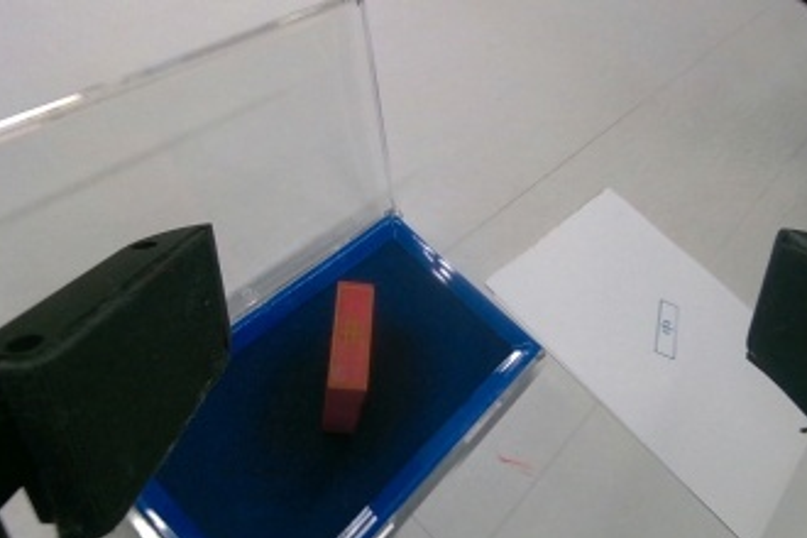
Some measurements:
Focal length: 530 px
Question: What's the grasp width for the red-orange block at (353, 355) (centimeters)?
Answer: Around 1.0 centimeters

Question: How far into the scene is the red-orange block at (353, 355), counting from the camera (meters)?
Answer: Around 0.143 meters

